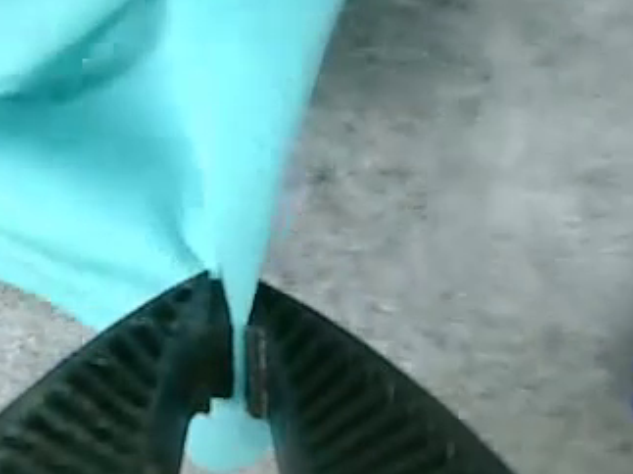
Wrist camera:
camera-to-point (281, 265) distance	217 mm
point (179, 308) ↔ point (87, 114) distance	53 mm
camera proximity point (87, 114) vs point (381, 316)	point (87, 114)
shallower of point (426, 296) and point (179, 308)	point (179, 308)
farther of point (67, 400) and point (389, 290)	point (389, 290)
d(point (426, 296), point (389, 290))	9 mm
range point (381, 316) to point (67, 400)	127 mm
